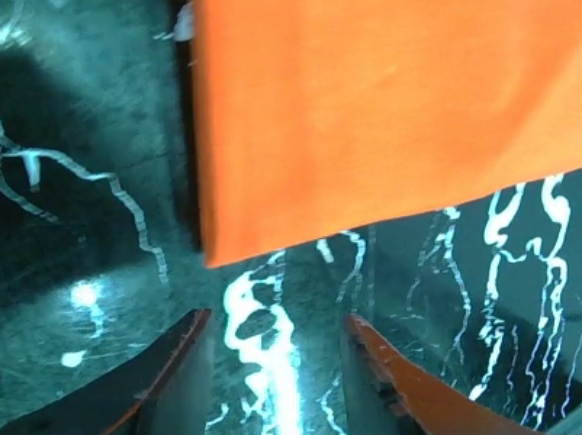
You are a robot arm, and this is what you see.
Relative to the jaws, the side-to-side position of the orange cloth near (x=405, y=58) is 1.5 in right.
Counting only the direction the gripper points, the orange cloth is ahead of the jaw tips by 2.9 in.
